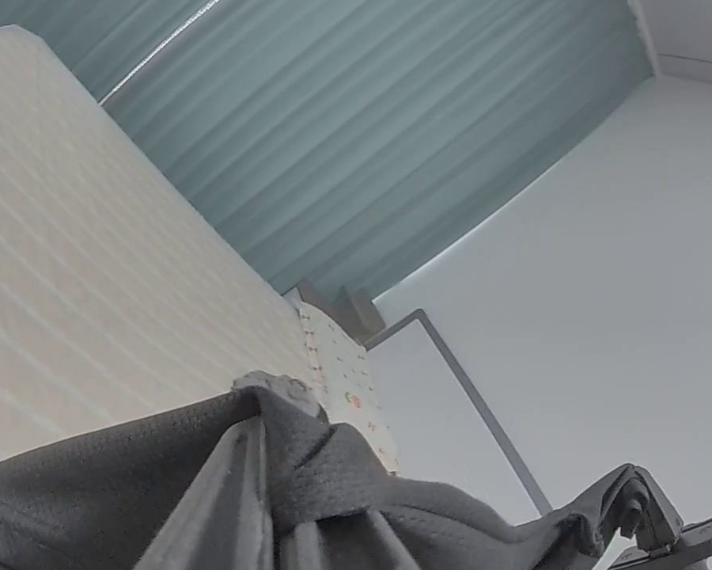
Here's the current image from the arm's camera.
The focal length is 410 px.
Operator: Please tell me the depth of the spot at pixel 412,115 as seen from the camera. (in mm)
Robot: 1826 millimetres
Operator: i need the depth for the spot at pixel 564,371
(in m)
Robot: 1.464 metres
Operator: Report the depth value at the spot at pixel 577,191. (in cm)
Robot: 197.0 centimetres
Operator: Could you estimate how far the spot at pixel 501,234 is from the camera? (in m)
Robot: 2.113 metres
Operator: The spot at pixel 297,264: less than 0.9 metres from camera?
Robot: no
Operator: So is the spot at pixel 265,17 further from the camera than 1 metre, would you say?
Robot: yes
